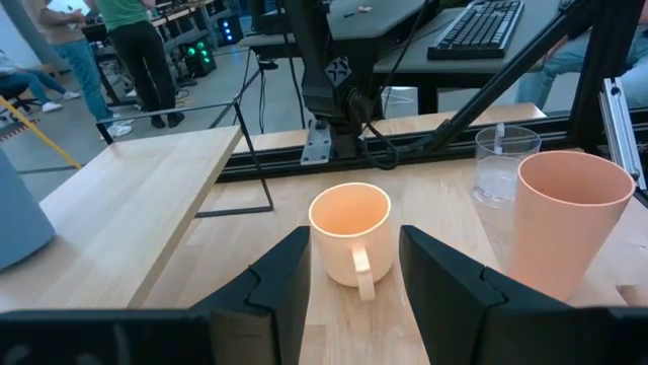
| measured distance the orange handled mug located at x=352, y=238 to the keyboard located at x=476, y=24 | 73.9 cm |
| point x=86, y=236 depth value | 28.5 cm |
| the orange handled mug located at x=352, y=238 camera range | 30.7 cm |
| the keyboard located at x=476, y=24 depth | 79.2 cm |
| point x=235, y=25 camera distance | 538.9 cm |
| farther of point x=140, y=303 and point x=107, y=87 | point x=107, y=87 |
